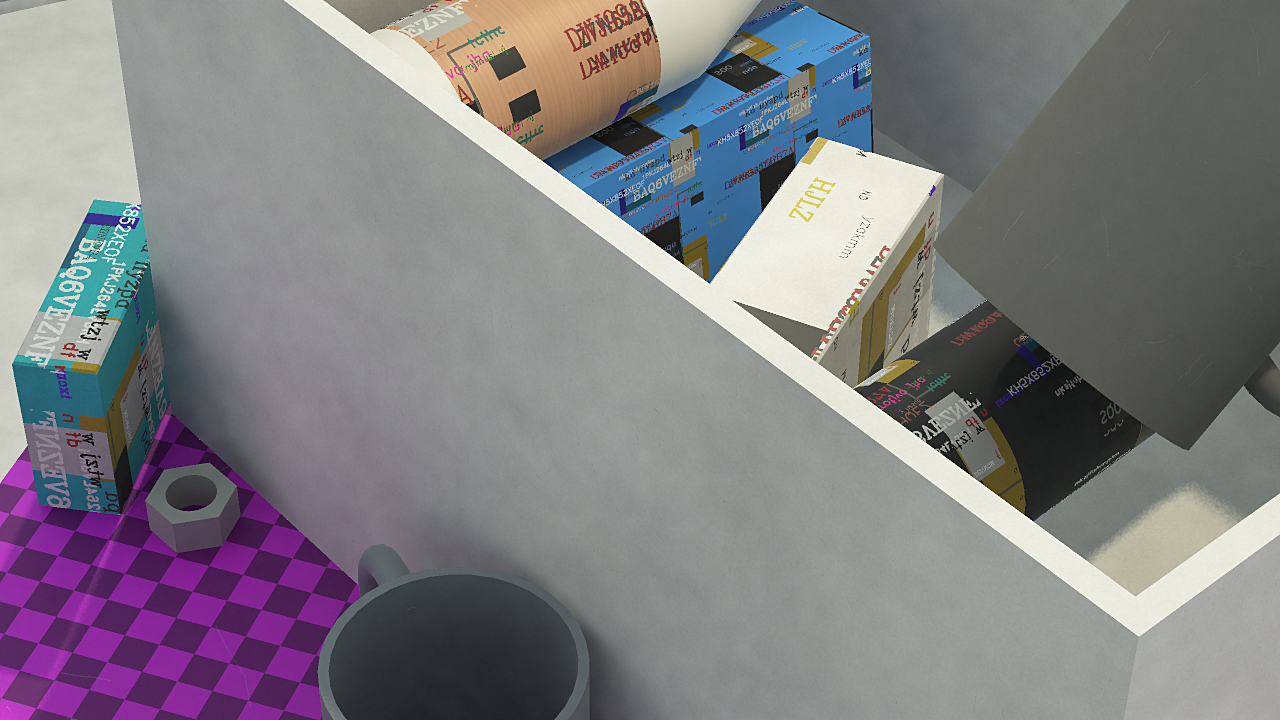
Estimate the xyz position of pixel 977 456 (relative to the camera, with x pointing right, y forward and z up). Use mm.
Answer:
(92, 765, -26)

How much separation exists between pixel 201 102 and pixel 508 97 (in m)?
0.096

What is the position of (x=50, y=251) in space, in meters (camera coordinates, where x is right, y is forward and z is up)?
(-0.429, 2.040, 0.079)

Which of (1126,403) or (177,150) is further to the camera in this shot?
(177,150)

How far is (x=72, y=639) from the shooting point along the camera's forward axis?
0.878 m

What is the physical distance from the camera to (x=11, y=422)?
1905mm

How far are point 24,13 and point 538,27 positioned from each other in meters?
1.478

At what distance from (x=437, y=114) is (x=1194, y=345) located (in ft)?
0.659

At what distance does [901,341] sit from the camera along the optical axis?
0.916 meters

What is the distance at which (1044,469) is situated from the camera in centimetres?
77.8

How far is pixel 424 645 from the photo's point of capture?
0.811 m

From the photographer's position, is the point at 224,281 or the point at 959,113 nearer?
the point at 224,281

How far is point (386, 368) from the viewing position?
0.808 m

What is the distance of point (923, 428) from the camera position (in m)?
0.763

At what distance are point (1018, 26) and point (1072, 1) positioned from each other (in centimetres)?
3.1

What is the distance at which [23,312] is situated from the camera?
199.0cm

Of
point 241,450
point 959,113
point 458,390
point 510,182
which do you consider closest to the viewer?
point 510,182
